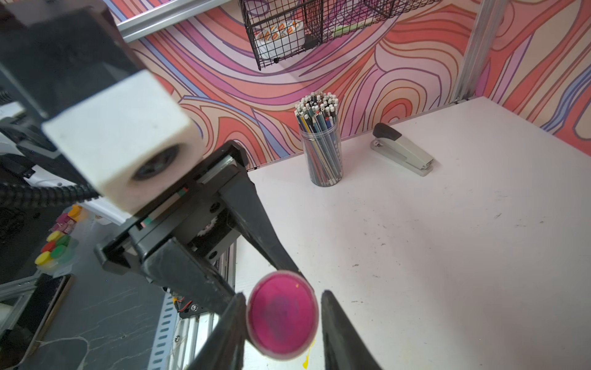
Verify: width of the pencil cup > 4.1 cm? yes
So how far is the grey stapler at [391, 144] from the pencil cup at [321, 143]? Somewhere around 18.6 cm.
